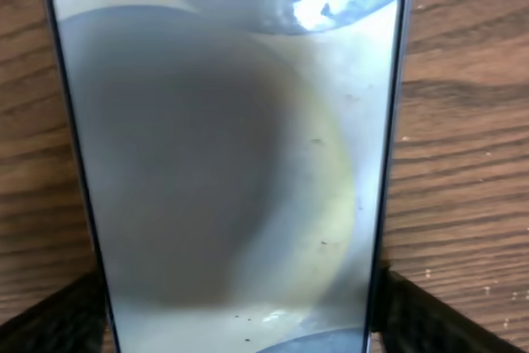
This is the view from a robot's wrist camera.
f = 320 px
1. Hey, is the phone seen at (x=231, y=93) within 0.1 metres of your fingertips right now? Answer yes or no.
yes
